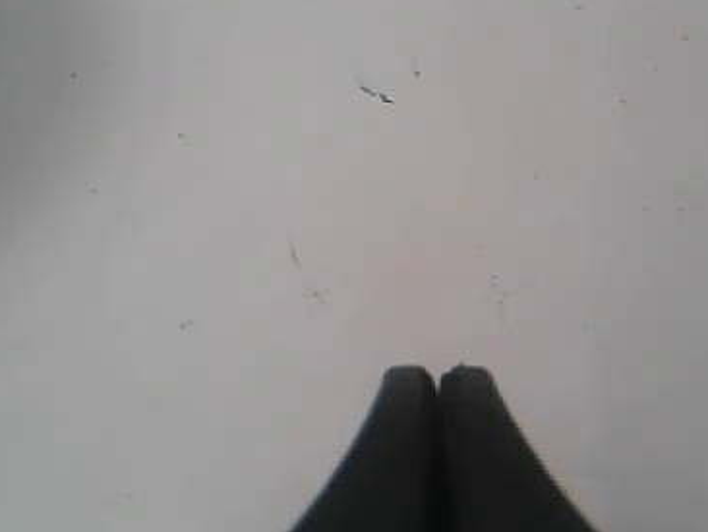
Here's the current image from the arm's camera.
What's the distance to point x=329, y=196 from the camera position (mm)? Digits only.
289
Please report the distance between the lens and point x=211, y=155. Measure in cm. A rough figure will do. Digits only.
30
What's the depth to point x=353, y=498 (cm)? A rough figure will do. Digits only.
9
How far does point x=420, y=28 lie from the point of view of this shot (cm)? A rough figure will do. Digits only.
33
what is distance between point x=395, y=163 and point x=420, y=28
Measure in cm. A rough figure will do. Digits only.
7
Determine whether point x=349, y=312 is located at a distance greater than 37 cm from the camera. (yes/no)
No
